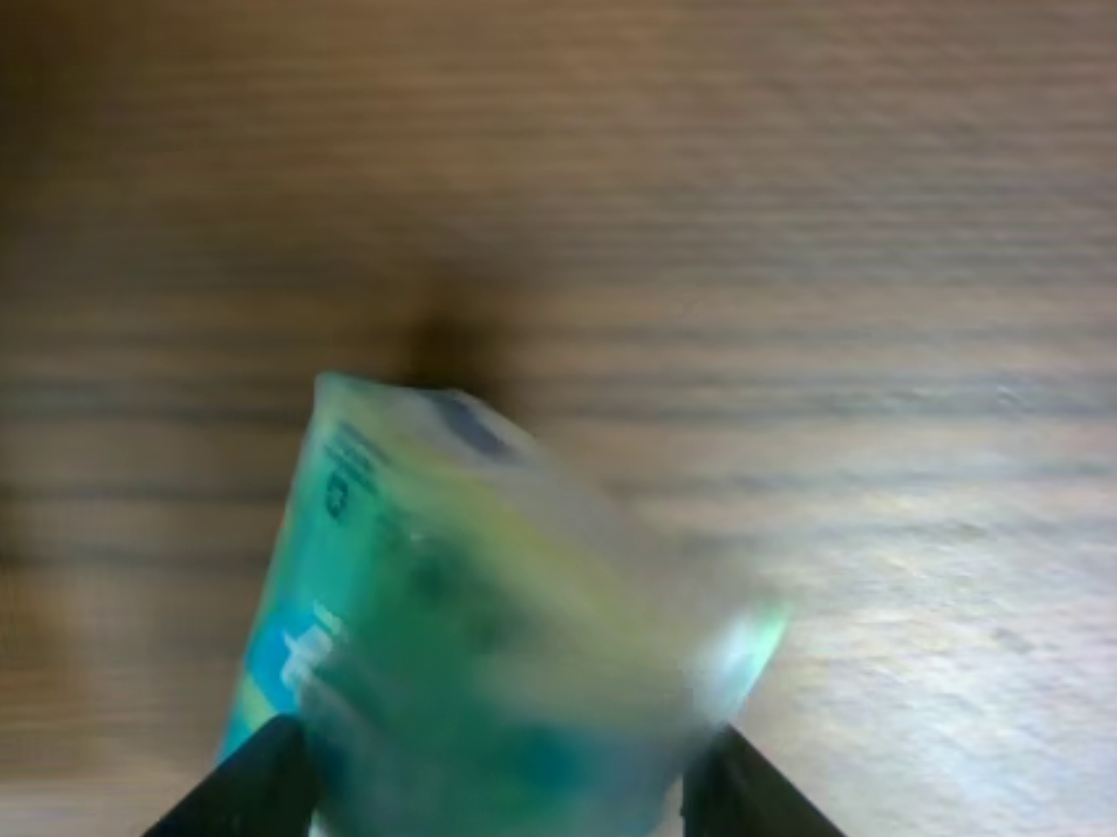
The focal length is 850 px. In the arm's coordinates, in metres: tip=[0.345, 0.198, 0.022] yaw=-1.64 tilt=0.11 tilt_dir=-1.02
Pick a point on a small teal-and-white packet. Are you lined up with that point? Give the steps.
Small teal-and-white packet: at (493, 670)
Where the gripper would land: (485, 764)
Gap right in the image: about 0.000 m
Gap up in the image: about 0.016 m
Image right, in the arm's axes = (cos(yaw), sin(yaw)) = (cos(-1.64), sin(-1.64)) = (-0.069, -0.998)
Image up, in the arm's axes = (-sin(yaw), cos(yaw)) = (0.998, -0.069)
Move = gap right * image right + gap up * image up = 0.000 * (-0.069, -0.998) + 0.016 * (0.998, -0.069) = (0.016, -0.001) m
Goal = tip + move = (0.345, 0.198) + (0.016, -0.001) = (0.361, 0.197) m
Length of the move = sqrt(0.016^2 + (-0.001)^2) = 0.016 m
Lined up (within 0.02 m)? 0.016 < 0.02, so yes
